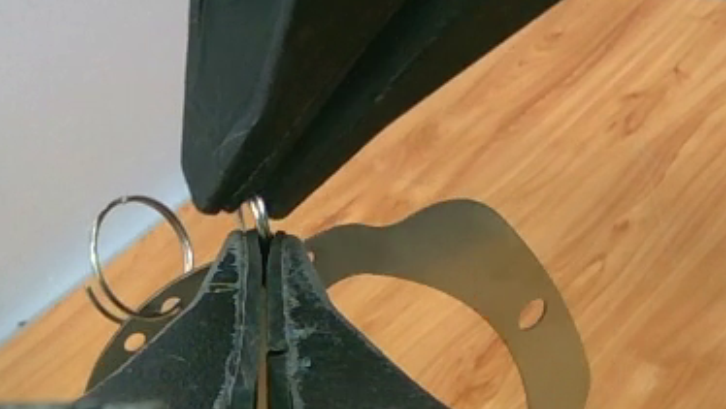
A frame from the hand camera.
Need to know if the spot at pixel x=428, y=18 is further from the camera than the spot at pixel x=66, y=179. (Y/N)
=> N.
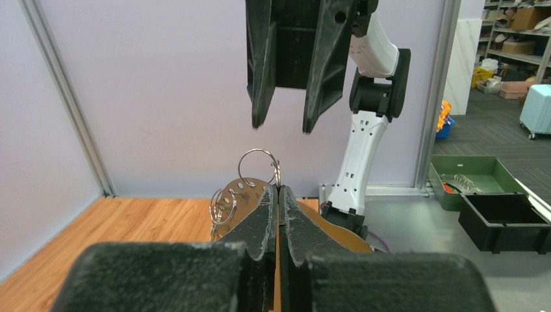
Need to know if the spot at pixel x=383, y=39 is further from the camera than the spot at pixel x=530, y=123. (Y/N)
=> N.
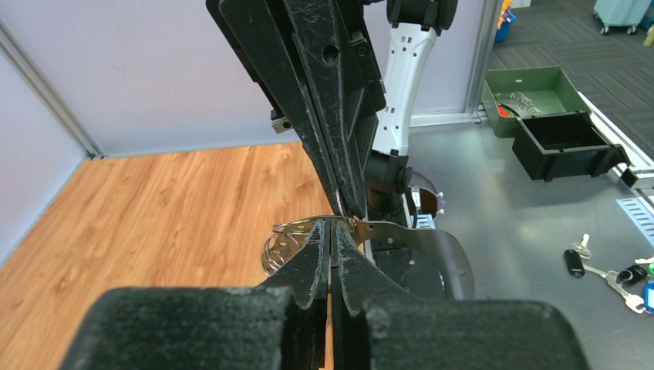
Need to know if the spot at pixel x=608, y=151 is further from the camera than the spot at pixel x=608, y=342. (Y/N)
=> Y.
